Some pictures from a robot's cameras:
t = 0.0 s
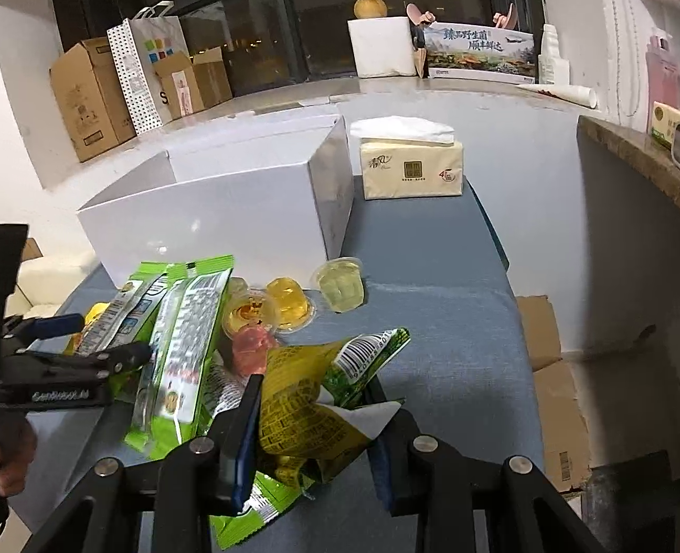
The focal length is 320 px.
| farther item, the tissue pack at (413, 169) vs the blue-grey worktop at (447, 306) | the tissue pack |
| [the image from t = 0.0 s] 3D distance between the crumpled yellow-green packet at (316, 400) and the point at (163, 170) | 48.2 centimeters |
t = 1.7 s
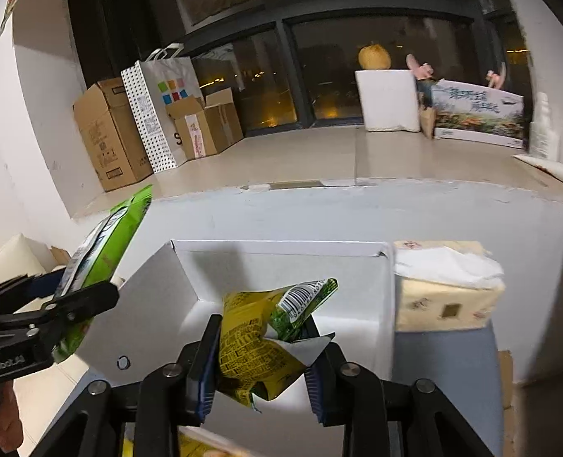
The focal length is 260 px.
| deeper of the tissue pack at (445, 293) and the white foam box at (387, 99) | the white foam box |
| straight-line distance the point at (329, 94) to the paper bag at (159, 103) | 57.3 centimeters |
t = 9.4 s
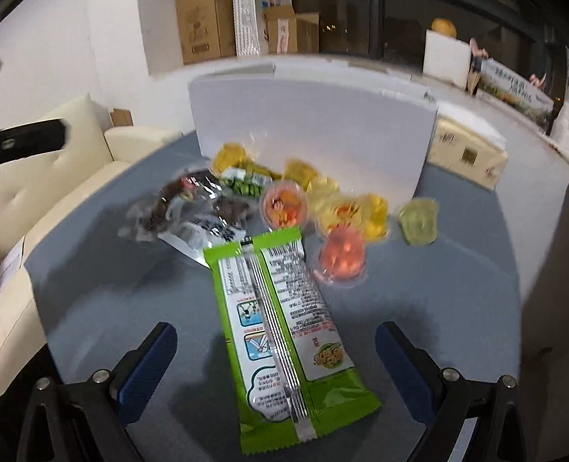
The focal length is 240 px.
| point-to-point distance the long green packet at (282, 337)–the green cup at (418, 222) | 15.6 centimeters |
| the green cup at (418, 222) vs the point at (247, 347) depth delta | 6.8 centimeters |
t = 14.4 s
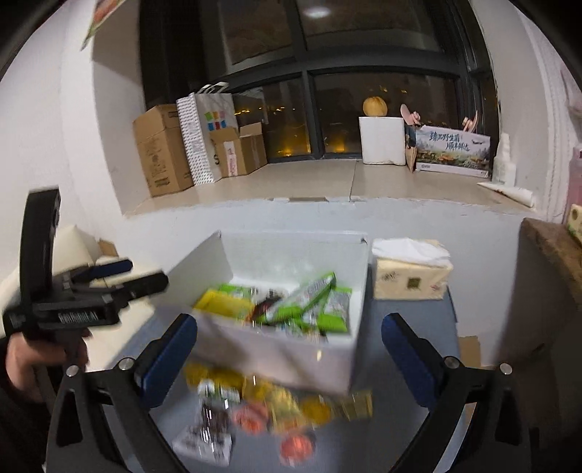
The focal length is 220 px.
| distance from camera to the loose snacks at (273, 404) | 21.7 centimeters |
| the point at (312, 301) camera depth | 31.7 centimeters |
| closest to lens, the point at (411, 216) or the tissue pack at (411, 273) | the tissue pack at (411, 273) |
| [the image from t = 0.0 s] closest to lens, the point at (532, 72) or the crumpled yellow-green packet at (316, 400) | the crumpled yellow-green packet at (316, 400) |
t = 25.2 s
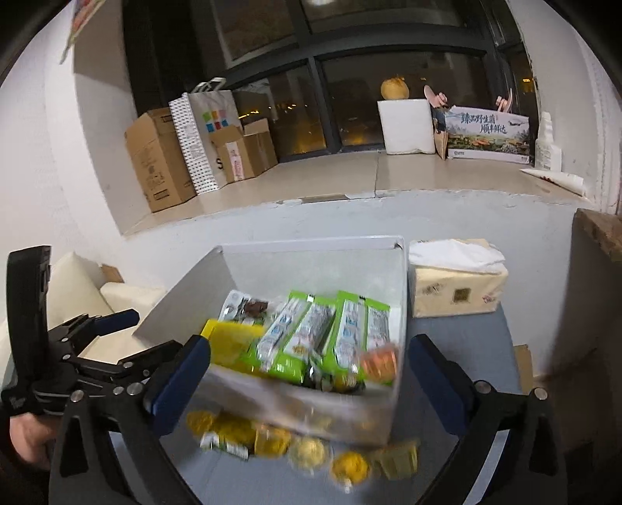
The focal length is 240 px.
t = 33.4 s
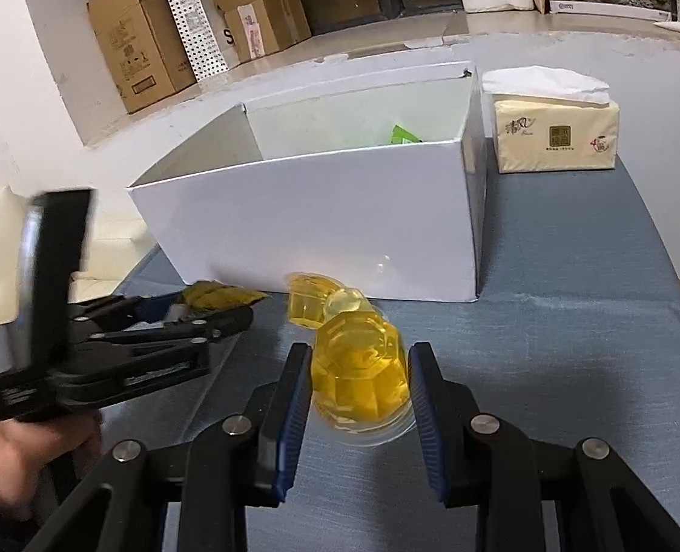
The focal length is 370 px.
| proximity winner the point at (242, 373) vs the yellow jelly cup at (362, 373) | the yellow jelly cup at (362, 373) |
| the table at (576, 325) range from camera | 20.5 centimeters |
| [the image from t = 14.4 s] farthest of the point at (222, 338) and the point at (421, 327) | the point at (421, 327) |
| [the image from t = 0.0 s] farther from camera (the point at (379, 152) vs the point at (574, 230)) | the point at (574, 230) |
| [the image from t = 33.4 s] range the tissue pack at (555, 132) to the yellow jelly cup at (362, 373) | 32.9 centimeters |
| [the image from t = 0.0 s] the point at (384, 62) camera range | 73.7 centimeters |
